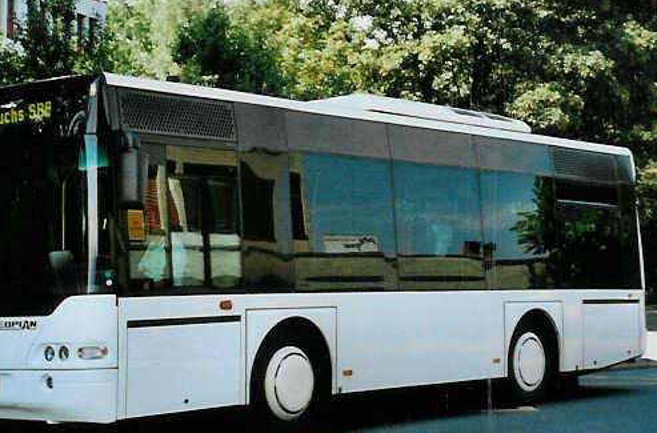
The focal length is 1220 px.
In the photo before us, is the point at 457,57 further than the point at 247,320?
Yes

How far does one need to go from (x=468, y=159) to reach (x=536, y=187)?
139 centimetres

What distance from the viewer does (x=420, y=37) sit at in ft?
86.3

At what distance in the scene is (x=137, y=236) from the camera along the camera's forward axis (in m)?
9.52

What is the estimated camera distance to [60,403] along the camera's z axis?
928cm

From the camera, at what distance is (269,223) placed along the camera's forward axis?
10.8 metres

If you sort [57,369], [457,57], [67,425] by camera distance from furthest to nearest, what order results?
[457,57]
[67,425]
[57,369]

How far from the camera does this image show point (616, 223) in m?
15.7

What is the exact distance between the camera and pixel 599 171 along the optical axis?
1558 centimetres

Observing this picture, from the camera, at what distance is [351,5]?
27.4 meters

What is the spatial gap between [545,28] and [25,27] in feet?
40.0

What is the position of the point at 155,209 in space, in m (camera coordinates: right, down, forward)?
(-1.39, -0.05, 9.73)

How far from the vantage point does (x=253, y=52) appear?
29.7 meters

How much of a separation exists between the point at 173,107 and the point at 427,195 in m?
3.44

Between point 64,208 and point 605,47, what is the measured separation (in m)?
19.5

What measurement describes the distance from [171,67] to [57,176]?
20.9 m

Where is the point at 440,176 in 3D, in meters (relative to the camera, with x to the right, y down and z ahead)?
(1.18, -0.42, 12.87)

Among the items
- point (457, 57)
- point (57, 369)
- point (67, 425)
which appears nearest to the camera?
point (57, 369)

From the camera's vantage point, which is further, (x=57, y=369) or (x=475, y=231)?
(x=475, y=231)

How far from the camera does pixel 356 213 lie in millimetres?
11658

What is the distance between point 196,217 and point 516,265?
4.93 meters

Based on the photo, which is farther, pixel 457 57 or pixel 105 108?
pixel 457 57

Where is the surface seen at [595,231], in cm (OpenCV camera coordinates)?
(330, 18, 1521)
